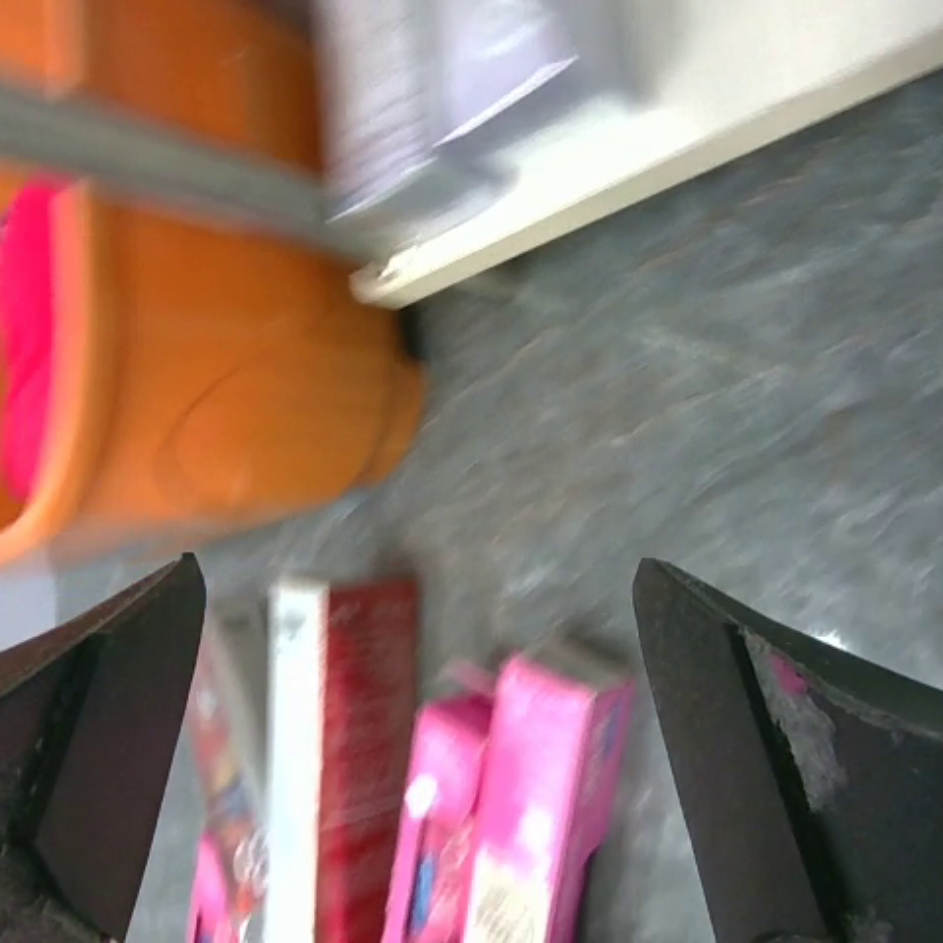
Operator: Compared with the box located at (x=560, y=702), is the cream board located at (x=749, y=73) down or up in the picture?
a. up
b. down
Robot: a. up
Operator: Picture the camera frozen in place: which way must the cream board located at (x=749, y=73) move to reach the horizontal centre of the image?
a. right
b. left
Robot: b. left
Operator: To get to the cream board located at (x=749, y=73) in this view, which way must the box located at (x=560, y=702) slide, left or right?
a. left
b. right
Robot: b. right
